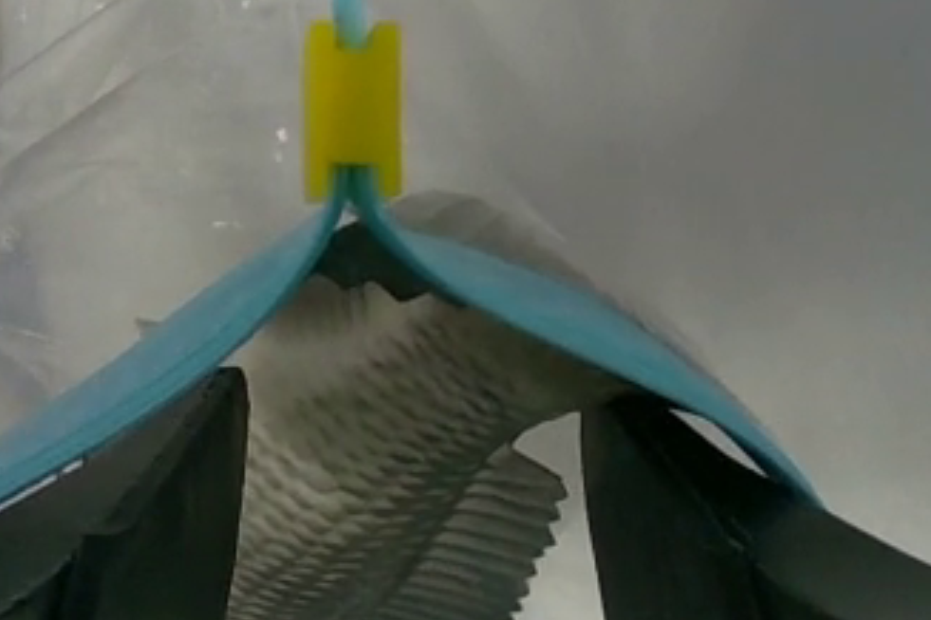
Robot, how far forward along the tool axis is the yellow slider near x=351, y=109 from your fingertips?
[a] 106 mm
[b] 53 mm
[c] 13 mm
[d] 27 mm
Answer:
d
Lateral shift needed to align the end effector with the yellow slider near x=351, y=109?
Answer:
left: 8 mm
